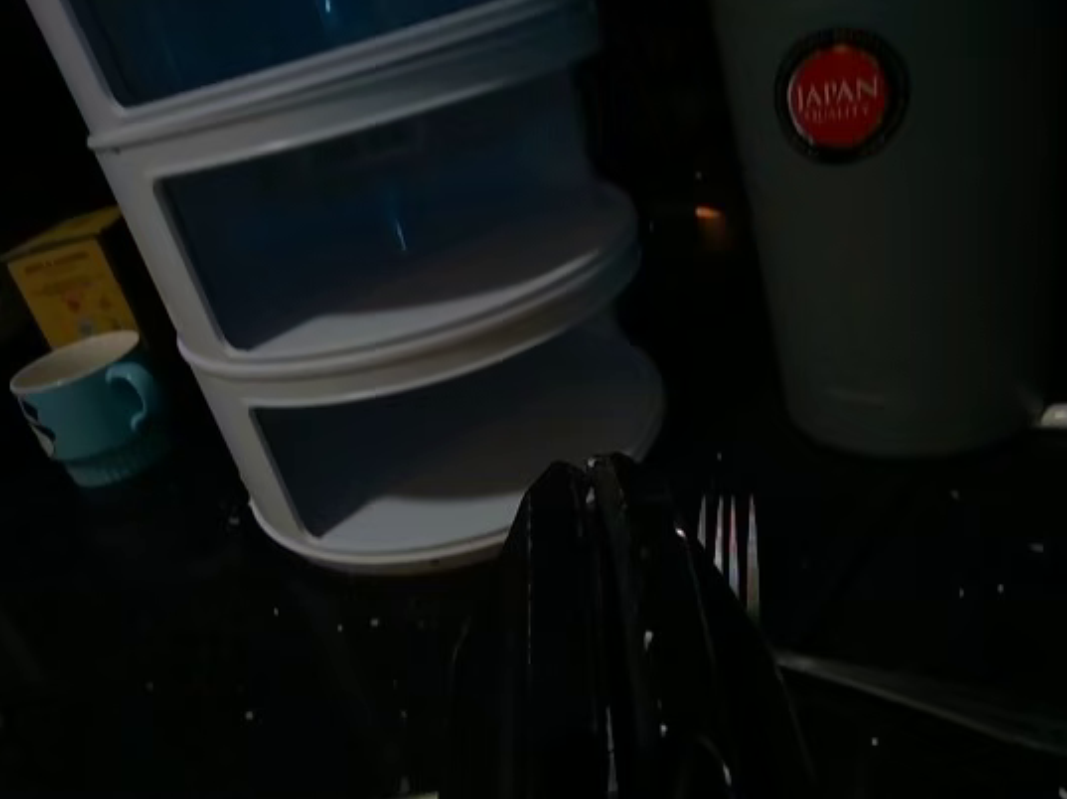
Could you tell me whether the blue mug would fit into a gap 3.5 centimetres wide? (yes/no) no
Can you see whether the blue mug or the fork is farther from the camera? Tell me briefly. Farther: the blue mug
Please determine how far apart the fork and the blue mug are. Tell me briefly. Just about 39.0 centimetres.
